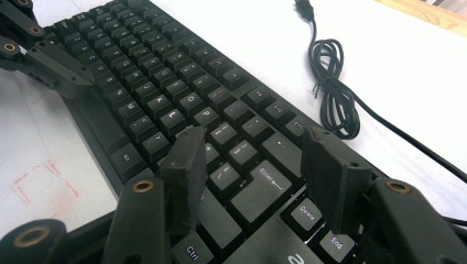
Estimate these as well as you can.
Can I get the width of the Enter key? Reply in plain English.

The real width of the Enter key is roughly 0.016 m.

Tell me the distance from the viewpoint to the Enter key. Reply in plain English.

From where the picture was taken, the Enter key is about 0.137 m away.

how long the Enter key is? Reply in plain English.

Measured along its longest side, the Enter key is about 0.032 m.

